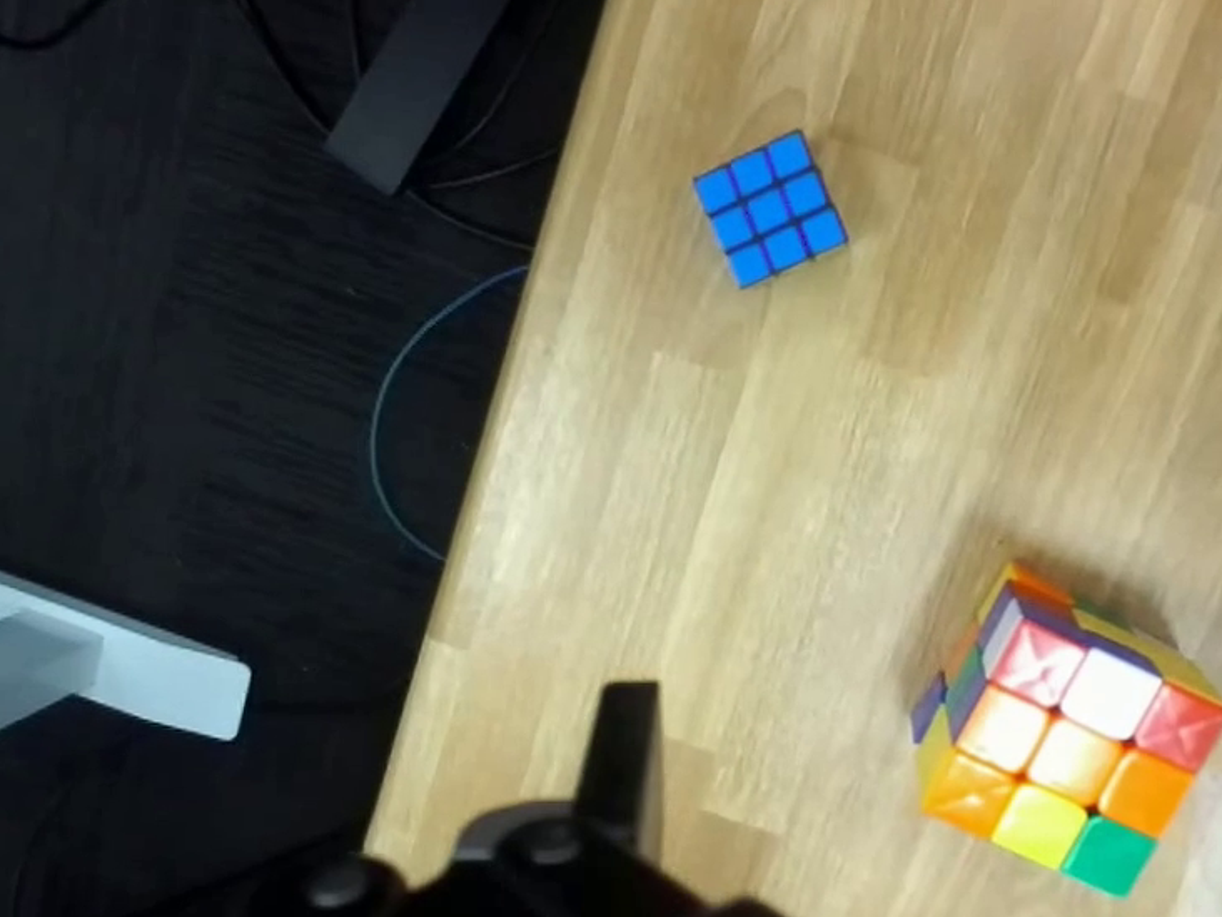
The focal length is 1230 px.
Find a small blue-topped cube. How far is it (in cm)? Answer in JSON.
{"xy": [760, 194], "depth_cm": 29.5}
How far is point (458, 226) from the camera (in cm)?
108.7
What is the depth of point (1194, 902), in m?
0.36
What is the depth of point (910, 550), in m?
0.34
